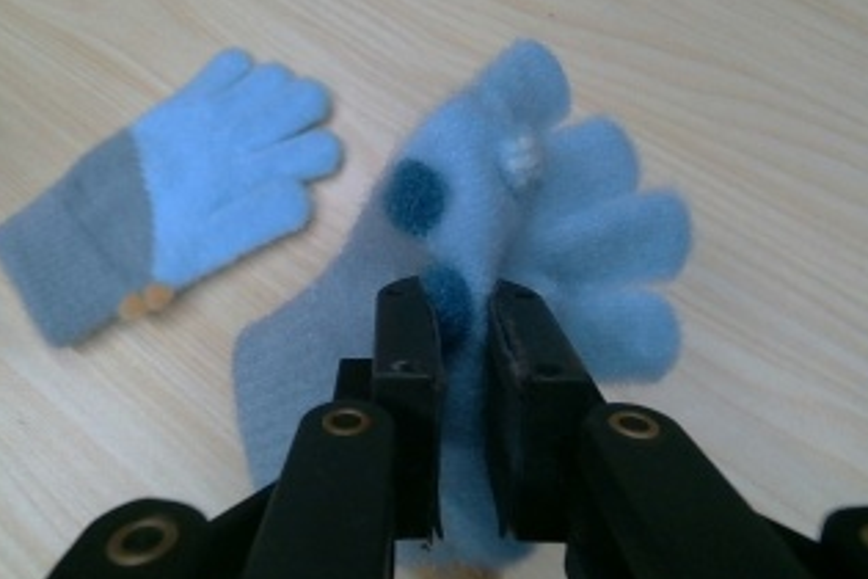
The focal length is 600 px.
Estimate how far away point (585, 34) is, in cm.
24.9
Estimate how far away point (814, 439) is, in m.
0.20
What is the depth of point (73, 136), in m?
0.25
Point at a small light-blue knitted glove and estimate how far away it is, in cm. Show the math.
Position in the image: (186, 191)
Edge pixels: (32, 311), (325, 91)
Apparent size = √((325 - 32)² + (311 - 91)²) = 366 px
Actual size ≈ 13.5 cm
Depth = focal length × actual size / apparent size = 600 × 13.5 / 366 = 22.1 cm
